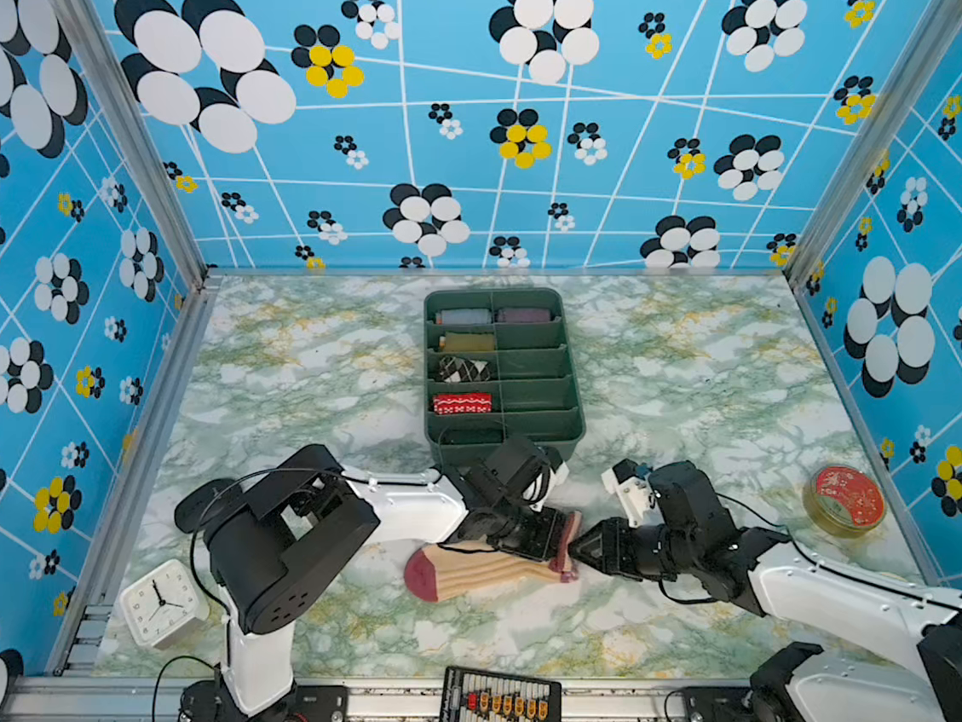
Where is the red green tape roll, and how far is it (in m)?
(849, 495), 0.895 m
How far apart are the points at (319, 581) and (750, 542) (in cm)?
44.5
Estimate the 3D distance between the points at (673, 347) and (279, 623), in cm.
83.2
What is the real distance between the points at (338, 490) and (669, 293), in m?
0.85
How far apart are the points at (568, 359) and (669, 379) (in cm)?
20.1
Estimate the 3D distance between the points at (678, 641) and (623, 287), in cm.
62.4
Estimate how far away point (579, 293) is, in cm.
119.3
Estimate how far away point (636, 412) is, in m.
1.03
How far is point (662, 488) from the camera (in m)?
0.71
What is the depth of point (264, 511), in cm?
50.5
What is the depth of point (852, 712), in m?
0.57
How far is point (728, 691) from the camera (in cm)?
76.7
